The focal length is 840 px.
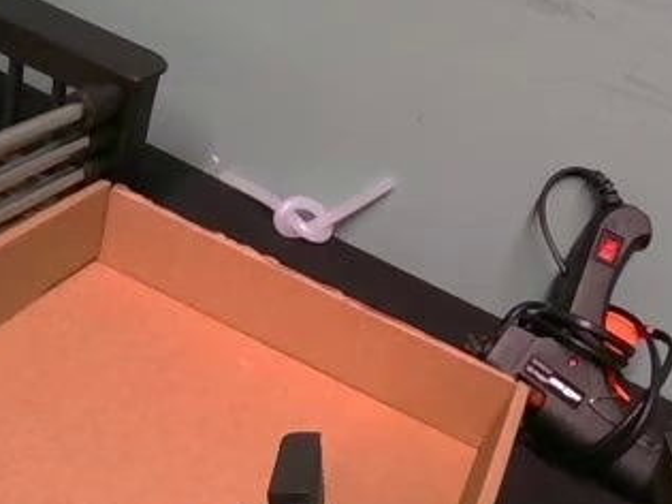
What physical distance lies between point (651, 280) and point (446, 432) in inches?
4.96

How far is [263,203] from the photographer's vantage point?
0.465 m

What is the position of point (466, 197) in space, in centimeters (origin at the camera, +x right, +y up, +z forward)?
(6.5, 2.7, 41.4)

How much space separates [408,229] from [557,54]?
122 mm

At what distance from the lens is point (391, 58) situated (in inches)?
15.86

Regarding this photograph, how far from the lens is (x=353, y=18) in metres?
0.404

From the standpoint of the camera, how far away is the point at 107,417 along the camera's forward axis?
0.319 metres

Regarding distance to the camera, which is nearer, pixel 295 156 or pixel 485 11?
pixel 485 11

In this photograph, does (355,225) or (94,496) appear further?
(355,225)

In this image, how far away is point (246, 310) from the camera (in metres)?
0.369

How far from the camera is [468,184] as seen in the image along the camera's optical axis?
0.410 m

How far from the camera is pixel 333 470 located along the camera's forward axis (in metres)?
0.323

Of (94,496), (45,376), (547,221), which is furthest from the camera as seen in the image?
(547,221)

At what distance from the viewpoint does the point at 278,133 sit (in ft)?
1.474

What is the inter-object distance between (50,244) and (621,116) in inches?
9.70

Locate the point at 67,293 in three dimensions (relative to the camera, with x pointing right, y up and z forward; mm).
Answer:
(-110, -17, 370)

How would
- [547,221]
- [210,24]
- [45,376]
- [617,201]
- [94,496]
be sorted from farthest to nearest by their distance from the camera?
[210,24] > [547,221] > [617,201] > [45,376] > [94,496]

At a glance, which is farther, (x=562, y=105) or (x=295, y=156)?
(x=295, y=156)

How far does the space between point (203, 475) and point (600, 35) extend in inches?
9.46

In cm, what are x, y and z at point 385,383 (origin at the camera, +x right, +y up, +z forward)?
(2.1, -5.5, 35.5)

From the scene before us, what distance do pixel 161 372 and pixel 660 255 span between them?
0.227m

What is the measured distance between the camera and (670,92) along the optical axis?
34.9cm
